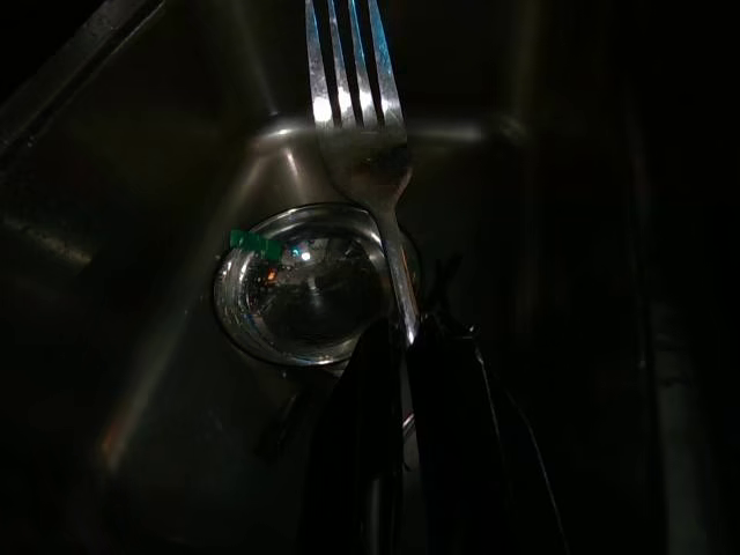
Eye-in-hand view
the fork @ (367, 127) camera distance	5.1 inches
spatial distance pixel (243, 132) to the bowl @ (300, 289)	8.5 inches
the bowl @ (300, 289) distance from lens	13.7 inches
